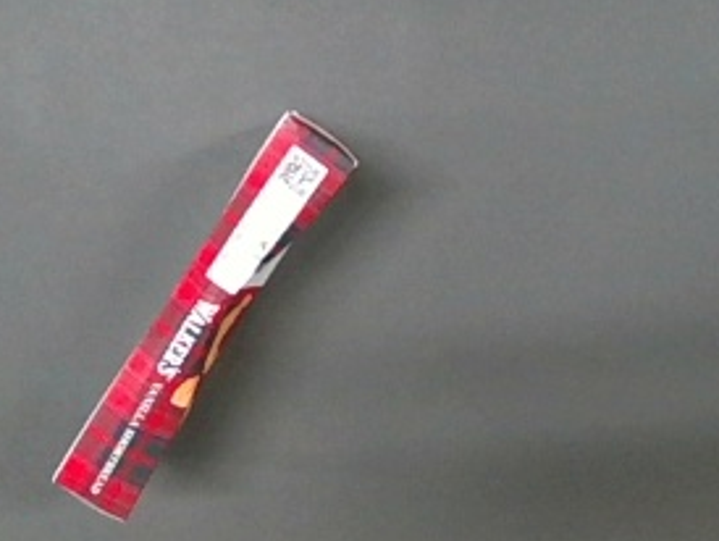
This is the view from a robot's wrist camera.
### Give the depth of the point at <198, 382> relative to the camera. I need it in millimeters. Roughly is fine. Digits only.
518

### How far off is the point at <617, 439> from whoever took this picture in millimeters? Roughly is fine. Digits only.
588

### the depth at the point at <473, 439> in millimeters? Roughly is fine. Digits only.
583

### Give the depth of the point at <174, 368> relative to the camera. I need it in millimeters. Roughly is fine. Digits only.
497

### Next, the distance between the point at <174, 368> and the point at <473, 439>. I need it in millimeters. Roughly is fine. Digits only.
185

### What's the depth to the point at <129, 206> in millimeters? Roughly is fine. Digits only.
555

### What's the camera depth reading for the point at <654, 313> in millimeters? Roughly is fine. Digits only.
577

